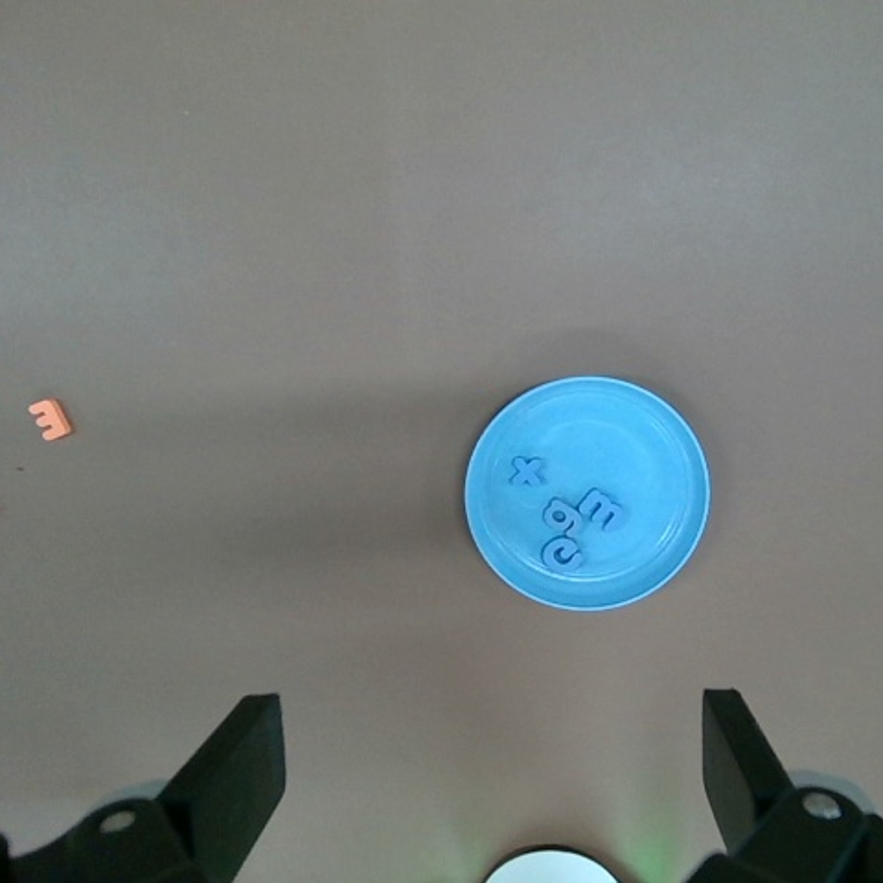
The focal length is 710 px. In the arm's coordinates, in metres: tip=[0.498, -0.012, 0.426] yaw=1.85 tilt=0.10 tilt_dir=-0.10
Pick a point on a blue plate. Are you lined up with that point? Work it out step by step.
Blue plate: pixel (585, 477)
Going straight down, the gripper lands at: (540, 408)
Offset right in the image ~ 0.037 m
Offset up in the image ~ -0.060 m
Image right, in the arm's axes = (cos(yaw), sin(yaw)) = (cos(1.85), sin(1.85)) = (-0.276, 0.961)
Image up, in the arm's axes = (-sin(yaw), cos(yaw)) = (-0.961, -0.276)
Move = offset right * image right + offset up * image up = 0.037 * (-0.276, 0.961) + (-0.060) * (-0.961, -0.276) = (0.047, 0.052) m
Goal = tip + move = (0.498, -0.012) + (0.047, 0.052) = (0.545, 0.040) m
Distance to move = sqrt(0.047**2 + 0.052**2) = 0.070 m
Lined up (within 0.02 m)? 0.070 >= 0.02, so no
